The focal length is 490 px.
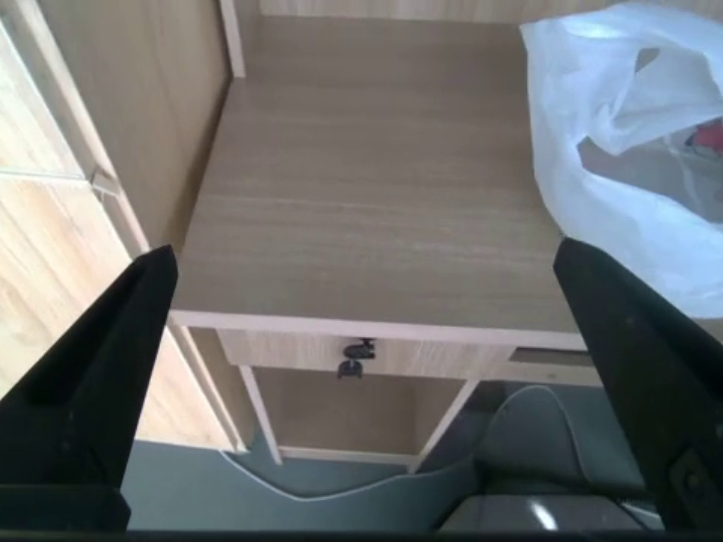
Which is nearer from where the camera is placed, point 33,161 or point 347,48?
point 33,161

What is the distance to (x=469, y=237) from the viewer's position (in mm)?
464

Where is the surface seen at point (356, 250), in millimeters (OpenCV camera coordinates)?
(-7, -17, 442)

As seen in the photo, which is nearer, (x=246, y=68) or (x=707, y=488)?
(x=707, y=488)

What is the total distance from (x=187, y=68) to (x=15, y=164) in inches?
7.34

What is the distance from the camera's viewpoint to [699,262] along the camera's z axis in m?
0.366

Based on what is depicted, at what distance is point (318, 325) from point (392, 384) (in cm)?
62.6

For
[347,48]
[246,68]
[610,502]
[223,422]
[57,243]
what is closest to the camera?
[57,243]

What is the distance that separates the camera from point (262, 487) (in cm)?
97.4

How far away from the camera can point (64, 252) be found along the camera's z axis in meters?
0.398

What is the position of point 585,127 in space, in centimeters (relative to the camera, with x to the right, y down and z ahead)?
(15.9, -10.3, 37.4)

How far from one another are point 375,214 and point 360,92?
7.21 inches

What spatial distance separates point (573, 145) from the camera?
1.201 ft

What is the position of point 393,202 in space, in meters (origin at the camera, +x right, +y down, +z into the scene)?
(0.028, -0.065, 0.480)

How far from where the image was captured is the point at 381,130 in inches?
21.16

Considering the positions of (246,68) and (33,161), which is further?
(246,68)

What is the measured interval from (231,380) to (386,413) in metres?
0.339

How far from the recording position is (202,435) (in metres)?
0.868

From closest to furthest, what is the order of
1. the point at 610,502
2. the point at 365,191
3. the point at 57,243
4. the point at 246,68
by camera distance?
the point at 57,243 → the point at 365,191 → the point at 246,68 → the point at 610,502

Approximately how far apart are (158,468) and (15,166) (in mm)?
844

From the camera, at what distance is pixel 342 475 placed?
999 mm

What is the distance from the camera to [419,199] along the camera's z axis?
48.4 cm

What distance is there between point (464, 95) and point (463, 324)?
30.3cm
